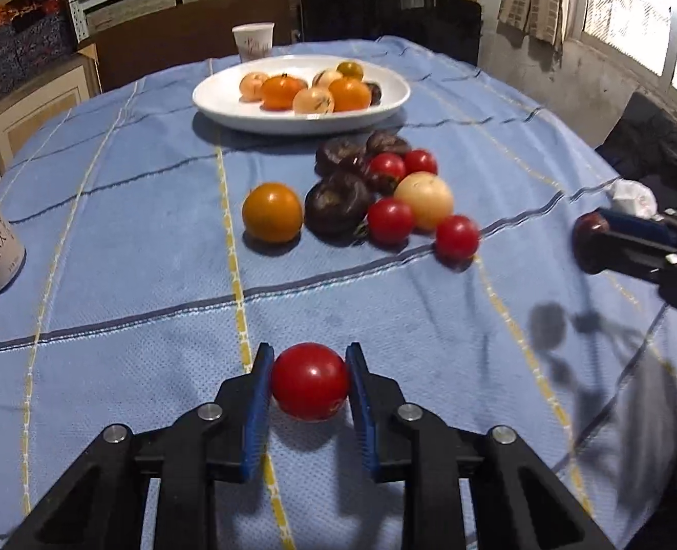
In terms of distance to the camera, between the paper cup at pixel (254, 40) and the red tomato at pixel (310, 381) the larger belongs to the paper cup.
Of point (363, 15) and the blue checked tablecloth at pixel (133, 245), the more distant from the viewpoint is point (363, 15).
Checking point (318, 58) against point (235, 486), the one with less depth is point (235, 486).
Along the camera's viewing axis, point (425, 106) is 0.363m out.
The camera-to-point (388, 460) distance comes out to 0.062m.
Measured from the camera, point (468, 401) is 0.141m away.
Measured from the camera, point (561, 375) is 0.148m away.
